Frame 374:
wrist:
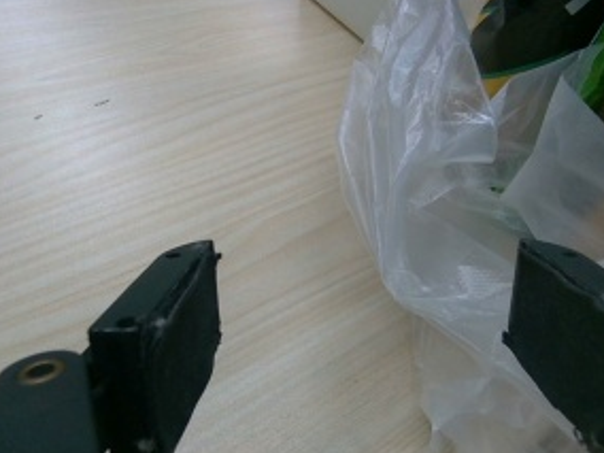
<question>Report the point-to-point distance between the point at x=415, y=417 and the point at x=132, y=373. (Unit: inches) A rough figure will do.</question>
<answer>5 inches.</answer>
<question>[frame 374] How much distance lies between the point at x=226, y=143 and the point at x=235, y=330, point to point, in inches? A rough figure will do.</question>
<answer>4 inches.</answer>
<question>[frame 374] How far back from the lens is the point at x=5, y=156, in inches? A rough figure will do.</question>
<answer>9 inches.</answer>
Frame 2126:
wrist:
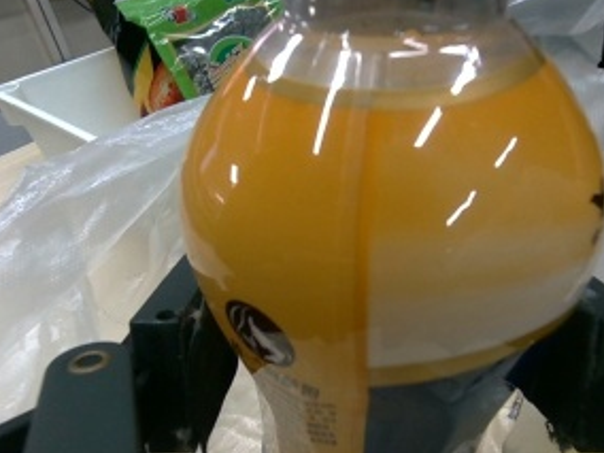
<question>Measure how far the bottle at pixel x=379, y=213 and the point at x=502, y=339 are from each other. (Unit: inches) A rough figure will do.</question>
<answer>1 inch.</answer>
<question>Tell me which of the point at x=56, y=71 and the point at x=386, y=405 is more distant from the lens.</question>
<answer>The point at x=56, y=71.</answer>
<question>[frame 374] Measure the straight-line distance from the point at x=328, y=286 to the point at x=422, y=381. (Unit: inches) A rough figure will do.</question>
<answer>2 inches.</answer>
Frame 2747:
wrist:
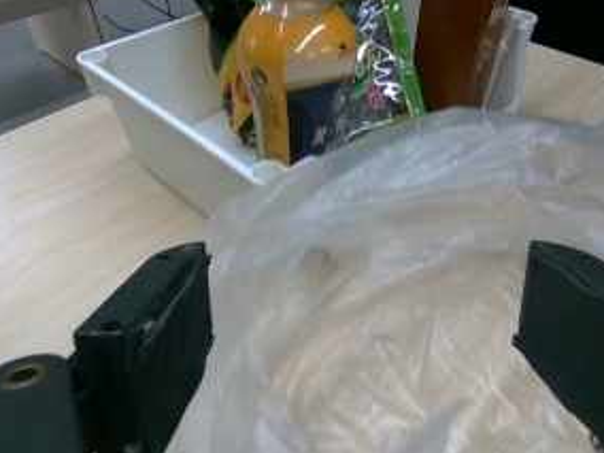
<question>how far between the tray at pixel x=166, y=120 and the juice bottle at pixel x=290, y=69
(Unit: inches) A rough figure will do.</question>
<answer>3 inches.</answer>
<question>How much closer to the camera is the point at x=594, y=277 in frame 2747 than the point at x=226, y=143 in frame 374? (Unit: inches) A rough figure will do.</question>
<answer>7 inches.</answer>
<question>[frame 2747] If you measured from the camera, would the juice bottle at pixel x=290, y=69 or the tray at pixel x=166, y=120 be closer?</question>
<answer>The juice bottle.</answer>
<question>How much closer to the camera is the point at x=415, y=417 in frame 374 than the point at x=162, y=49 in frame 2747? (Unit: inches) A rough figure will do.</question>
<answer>7 inches.</answer>
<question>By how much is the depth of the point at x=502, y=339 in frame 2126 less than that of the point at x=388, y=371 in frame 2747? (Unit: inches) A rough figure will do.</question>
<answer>7 inches.</answer>
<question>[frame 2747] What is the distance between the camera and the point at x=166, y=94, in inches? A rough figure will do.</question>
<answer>15 inches.</answer>
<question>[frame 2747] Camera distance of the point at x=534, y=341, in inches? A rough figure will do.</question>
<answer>4 inches.</answer>
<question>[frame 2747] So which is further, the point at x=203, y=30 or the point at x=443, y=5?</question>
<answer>The point at x=203, y=30.</answer>
